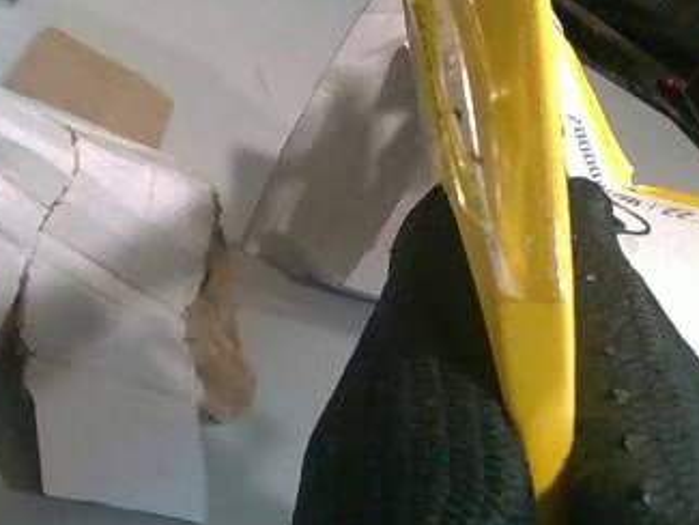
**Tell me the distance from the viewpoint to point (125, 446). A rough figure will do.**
It's roughly 19 cm from the lens.

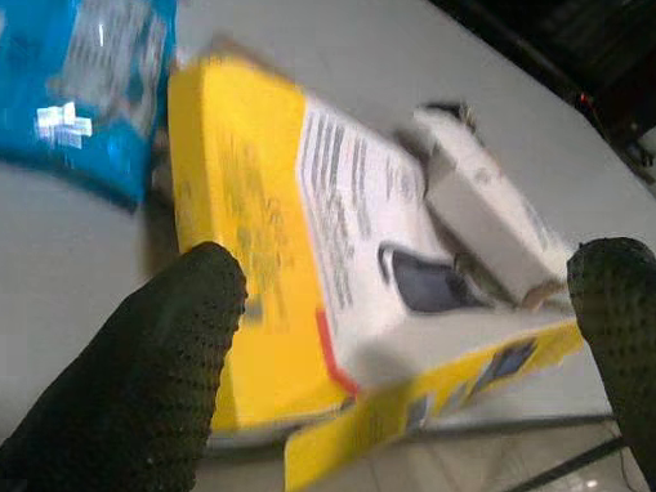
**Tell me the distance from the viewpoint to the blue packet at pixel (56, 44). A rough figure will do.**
It's roughly 16 cm from the lens.

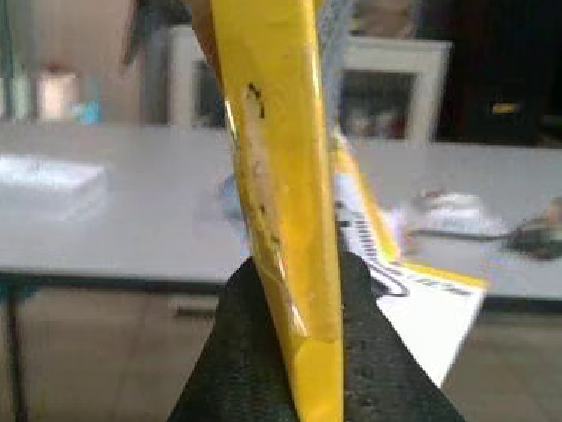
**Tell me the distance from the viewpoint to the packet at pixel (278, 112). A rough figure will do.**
It's roughly 6 cm from the lens.

